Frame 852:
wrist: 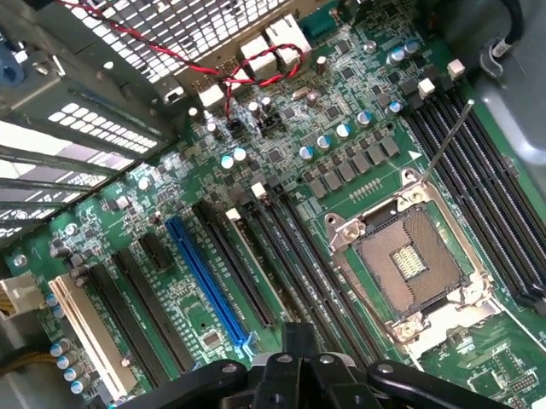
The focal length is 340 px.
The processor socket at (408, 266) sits 21 cm from the camera.
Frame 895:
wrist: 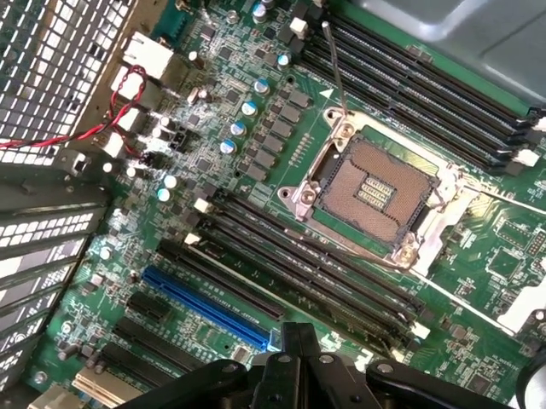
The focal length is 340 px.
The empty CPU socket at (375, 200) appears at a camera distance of 21 cm.
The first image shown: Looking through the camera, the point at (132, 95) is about 17 cm away.
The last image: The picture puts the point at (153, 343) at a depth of 22 cm.
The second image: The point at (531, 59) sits 17 cm from the camera.
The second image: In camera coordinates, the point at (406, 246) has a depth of 20 cm.
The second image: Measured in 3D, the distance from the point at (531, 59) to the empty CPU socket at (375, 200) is 11 cm.
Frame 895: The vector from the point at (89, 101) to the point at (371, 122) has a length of 16 cm.
